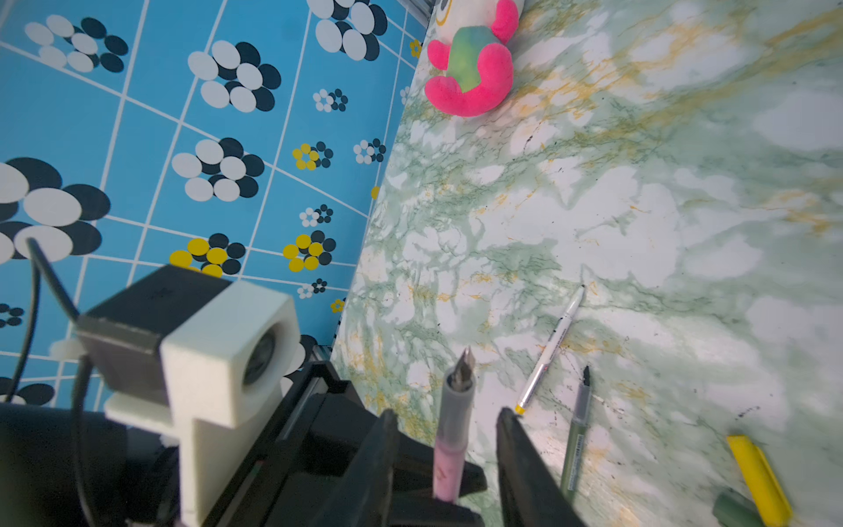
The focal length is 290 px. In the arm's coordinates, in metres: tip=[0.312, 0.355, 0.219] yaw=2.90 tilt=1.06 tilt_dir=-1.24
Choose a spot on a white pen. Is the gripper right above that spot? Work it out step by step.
White pen: at (549, 354)
Where the gripper would land: (624, 391)
Offset right in the image: about -0.054 m
Offset up in the image: about 0.029 m
Image right, in the arm's axes = (cos(yaw), sin(yaw)) = (cos(2.90), sin(2.90)) = (-0.971, 0.239)
Image up, in the arm's axes = (-sin(yaw), cos(yaw)) = (-0.239, -0.971)
Move = offset right * image right + offset up * image up = -0.054 * (-0.971, 0.239) + 0.029 * (-0.239, -0.971) = (0.046, -0.041) m
Target = tip + move = (0.312, 0.355) + (0.046, -0.041) = (0.358, 0.314) m
Distance to move = sqrt(0.046^2 + (-0.041)^2) = 0.062 m
Lined up (within 0.02 m)? 0.062 >= 0.02, so no
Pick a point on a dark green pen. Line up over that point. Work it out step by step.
Dark green pen: at (584, 396)
Where the gripper would land: (624, 391)
Offset right in the image: about -0.030 m
Offset up in the image: about -0.004 m
Image right, in the arm's axes = (cos(yaw), sin(yaw)) = (cos(2.90), sin(2.90)) = (-0.971, 0.239)
Image up, in the arm's axes = (-sin(yaw), cos(yaw)) = (-0.239, -0.971)
Move = offset right * image right + offset up * image up = -0.030 * (-0.971, 0.239) + (-0.004) * (-0.239, -0.971) = (0.030, -0.003) m
Target = tip + move = (0.312, 0.355) + (0.030, -0.003) = (0.342, 0.352) m
Distance to move = sqrt(0.030^2 + (-0.003)^2) = 0.030 m
Already lined up (within 0.02 m)? 0.030 >= 0.02, so no
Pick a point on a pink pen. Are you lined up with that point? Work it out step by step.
Pink pen: at (458, 387)
Where the gripper would land: (624, 391)
Offset right in the image: about 0.014 m, after correcting for the viewing angle (in raw pixels, the point is left of the landing spot)
Offset up in the image: about 0.012 m
Image right, in the arm's axes = (cos(yaw), sin(yaw)) = (cos(2.90), sin(2.90)) = (-0.971, 0.239)
Image up, in the arm's axes = (-sin(yaw), cos(yaw)) = (-0.239, -0.971)
Move = offset right * image right + offset up * image up = 0.014 * (-0.971, 0.239) + 0.012 * (-0.239, -0.971) = (-0.016, -0.008) m
Target = tip + move = (0.312, 0.355) + (-0.016, -0.008) = (0.296, 0.347) m
Distance to move = sqrt((-0.016)^2 + (-0.008)^2) = 0.018 m
Lined up (within 0.02 m)? 0.018 < 0.02, so yes
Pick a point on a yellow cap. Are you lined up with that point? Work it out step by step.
Yellow cap: at (771, 500)
Where the gripper would land: (624, 391)
Offset right in the image: about 0.067 m
Offset up in the image: about -0.051 m
Image right, in the arm's axes = (cos(yaw), sin(yaw)) = (cos(2.90), sin(2.90)) = (-0.971, 0.239)
Image up, in the arm's axes = (-sin(yaw), cos(yaw)) = (-0.239, -0.971)
Move = offset right * image right + offset up * image up = 0.067 * (-0.971, 0.239) + (-0.051) * (-0.239, -0.971) = (-0.053, 0.066) m
Target = tip + move = (0.312, 0.355) + (-0.053, 0.066) = (0.259, 0.421) m
Distance to move = sqrt((-0.053)^2 + 0.066^2) = 0.085 m
Lined up (within 0.02 m)? 0.085 >= 0.02, so no
